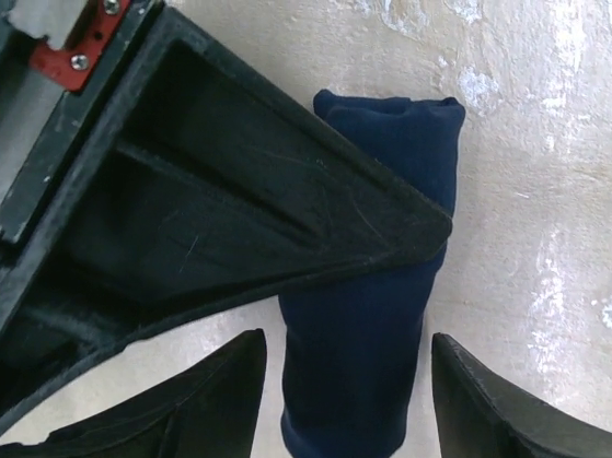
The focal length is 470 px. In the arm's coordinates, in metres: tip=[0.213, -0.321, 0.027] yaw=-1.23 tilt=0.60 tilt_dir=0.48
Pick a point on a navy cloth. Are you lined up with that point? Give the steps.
Navy cloth: pixel (353, 319)
Spot straight below the gripper: (347, 342)
Offset right in the picture: about 0.004 m
Offset up in the picture: about 0.014 m
Picture right, in the arm's axes = (cos(yaw), sin(yaw)) = (cos(-1.23), sin(-1.23)) = (0.334, -0.942)
Picture up, in the arm's axes = (-sin(yaw), cos(yaw)) = (0.942, 0.334)
Move = offset right * picture right + offset up * picture up = 0.004 * (0.334, -0.942) + 0.014 * (0.942, 0.334) = (0.015, 0.001) m
Goal = tip + move = (0.213, -0.321) + (0.015, 0.001) = (0.228, -0.320) m
Distance to move = sqrt(0.015^2 + 0.001^2) = 0.015 m
Lined up (within 0.02 m)? 0.015 < 0.02, so yes
